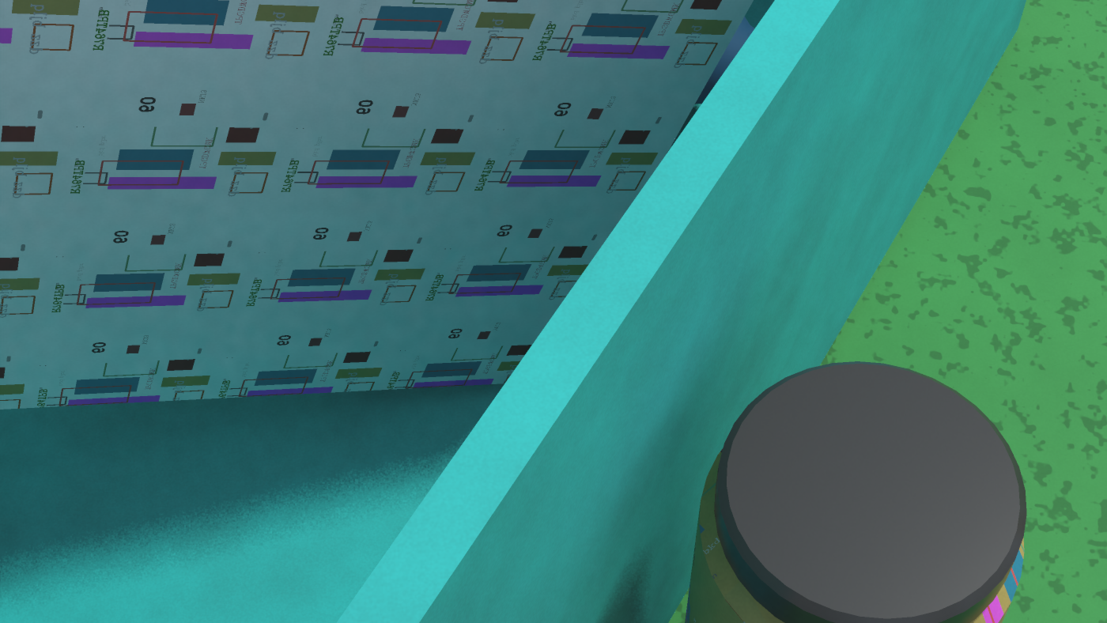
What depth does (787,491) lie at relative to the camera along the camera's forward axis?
42.3 centimetres

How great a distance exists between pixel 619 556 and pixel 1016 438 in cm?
20.5

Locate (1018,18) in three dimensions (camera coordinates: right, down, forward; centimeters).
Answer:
(18.2, -11.5, 70.5)

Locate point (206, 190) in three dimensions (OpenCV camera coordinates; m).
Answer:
(-0.093, -0.033, 0.481)

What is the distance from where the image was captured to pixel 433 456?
601 millimetres

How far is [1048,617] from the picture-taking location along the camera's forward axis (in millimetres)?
571

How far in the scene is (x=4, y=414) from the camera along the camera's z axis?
611 mm

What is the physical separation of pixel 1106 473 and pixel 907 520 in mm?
211

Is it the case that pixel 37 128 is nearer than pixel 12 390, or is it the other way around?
pixel 37 128

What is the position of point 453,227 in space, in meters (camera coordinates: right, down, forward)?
(-0.029, -0.025, 0.525)

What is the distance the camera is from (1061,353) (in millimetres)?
630

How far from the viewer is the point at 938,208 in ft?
2.189

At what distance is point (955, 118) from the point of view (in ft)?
2.188

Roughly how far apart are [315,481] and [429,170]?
0.143m

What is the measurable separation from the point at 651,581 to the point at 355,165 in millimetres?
145

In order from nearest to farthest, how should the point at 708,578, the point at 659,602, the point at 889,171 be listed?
the point at 708,578, the point at 659,602, the point at 889,171

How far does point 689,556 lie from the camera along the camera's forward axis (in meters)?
0.553

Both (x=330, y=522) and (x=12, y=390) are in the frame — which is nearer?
(x=12, y=390)

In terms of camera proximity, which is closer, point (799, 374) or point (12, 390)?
point (799, 374)

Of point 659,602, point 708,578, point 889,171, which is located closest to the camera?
point 708,578

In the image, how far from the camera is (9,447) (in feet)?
1.979

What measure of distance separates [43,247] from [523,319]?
160 millimetres

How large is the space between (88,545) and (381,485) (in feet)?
0.315
